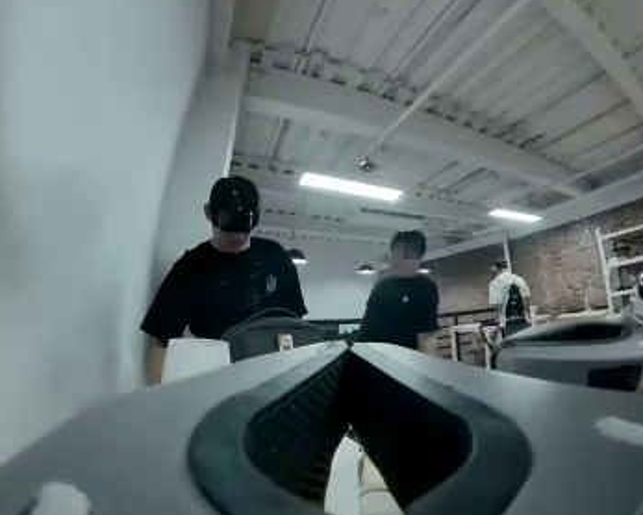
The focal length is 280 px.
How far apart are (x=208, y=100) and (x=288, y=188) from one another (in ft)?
7.676

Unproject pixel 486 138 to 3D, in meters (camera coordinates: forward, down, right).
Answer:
(2.576, -1.272, 1.808)

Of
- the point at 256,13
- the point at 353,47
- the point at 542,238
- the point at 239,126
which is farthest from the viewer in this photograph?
the point at 542,238

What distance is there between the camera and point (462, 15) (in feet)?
4.254

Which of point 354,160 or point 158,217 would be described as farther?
point 354,160

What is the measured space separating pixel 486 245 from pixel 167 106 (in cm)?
508.3

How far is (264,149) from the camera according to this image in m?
3.162

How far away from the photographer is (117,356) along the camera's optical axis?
2.576 feet

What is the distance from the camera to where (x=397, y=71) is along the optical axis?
1.887 metres

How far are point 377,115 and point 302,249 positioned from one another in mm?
2921

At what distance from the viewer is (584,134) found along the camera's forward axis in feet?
7.527

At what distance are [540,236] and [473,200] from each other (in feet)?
4.910

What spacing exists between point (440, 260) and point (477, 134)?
3047 mm

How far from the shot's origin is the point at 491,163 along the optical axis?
2618 millimetres

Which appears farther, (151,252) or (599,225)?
(599,225)

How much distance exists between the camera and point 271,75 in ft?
6.192

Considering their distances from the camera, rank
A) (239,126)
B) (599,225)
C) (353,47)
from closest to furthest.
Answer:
(353,47)
(239,126)
(599,225)

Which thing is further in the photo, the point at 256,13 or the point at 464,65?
the point at 464,65

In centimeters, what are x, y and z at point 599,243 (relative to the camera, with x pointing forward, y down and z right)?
(310.3, -5.2, 414.5)

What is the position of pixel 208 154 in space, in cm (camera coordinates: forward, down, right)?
(141.8, -55.0, -62.9)

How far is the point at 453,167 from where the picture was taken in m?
3.387

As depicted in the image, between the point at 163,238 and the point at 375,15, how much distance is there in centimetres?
186.0

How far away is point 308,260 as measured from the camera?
4751 millimetres
